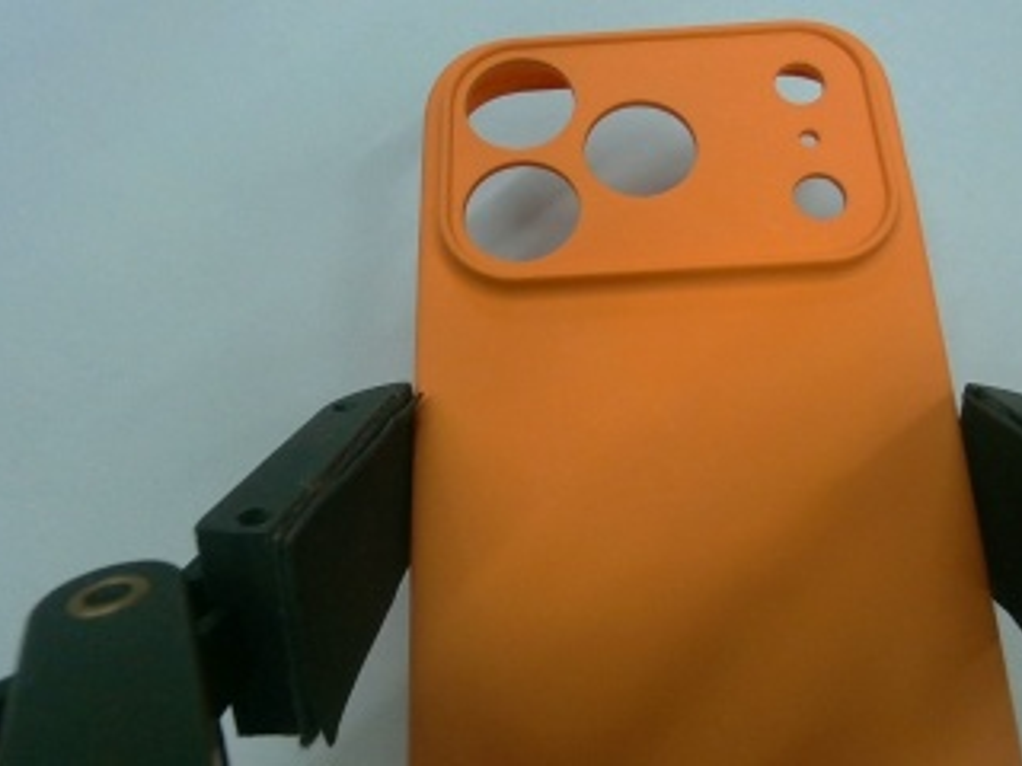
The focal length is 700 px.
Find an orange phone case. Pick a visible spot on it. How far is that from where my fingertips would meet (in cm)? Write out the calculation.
Where the fingertips would meet: at (669, 429), depth ≈ 11.4 cm
Orange phone case: at (701, 595), depth ≈ 7.9 cm
Ahead = object depth − fingertip depth = 7.9 − 11.4 = -3.5 cm
Right of the fingertips ≈ 0.1 cm
Down from the fingertips ≈ 1.7 cm
Total distance = √(ahead² + right² + down²) = √((-3.5)² + 0.1² + 1.7²) = 3.9 cm
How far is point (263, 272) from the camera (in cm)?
13.6
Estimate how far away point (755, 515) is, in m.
0.082
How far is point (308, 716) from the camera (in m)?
0.062
